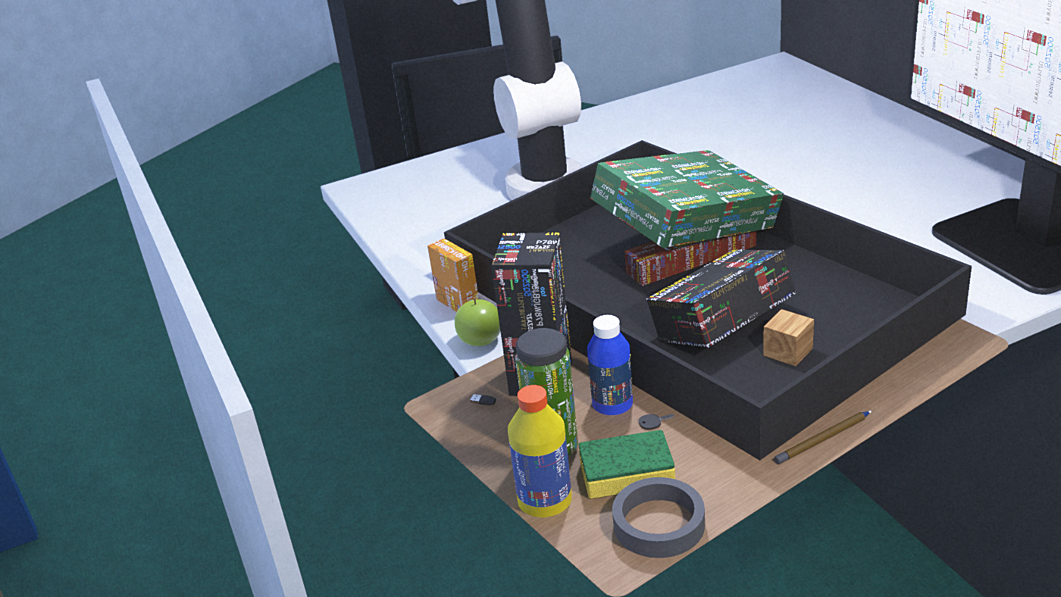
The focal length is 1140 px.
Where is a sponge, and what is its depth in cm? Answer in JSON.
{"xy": [624, 461], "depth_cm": 125.7}
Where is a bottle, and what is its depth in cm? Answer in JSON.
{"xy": [539, 455], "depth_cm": 119.3}
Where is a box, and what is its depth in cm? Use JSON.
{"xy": [721, 297], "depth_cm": 142.5}
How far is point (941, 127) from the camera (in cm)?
195.1
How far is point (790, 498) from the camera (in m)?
2.57
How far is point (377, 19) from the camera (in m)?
2.96
